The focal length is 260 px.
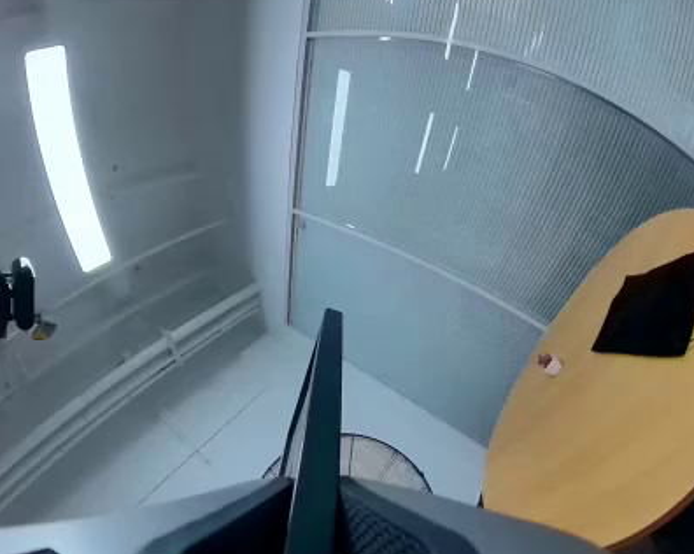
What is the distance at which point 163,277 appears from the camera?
225.6cm

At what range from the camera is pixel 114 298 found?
6.116 feet

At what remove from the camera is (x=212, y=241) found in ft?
8.132

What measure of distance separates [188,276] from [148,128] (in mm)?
1382

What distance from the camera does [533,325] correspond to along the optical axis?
4.379 feet

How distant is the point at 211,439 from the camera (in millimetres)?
1608

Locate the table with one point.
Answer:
[631,402]

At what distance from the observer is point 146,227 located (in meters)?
1.968

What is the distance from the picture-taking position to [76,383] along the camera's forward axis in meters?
1.545

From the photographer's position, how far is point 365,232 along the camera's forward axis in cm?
170.1

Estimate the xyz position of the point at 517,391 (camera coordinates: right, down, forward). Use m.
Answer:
(0.733, 0.438, 0.958)

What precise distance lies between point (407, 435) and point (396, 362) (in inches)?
23.75

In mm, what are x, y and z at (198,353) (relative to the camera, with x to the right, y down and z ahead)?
(-1450, 700, 2265)

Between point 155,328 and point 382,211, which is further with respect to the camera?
point 155,328

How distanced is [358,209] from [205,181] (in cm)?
146.9

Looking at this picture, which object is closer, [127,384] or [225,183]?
[127,384]

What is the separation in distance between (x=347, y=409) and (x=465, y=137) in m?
1.964

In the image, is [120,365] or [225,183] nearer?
[120,365]
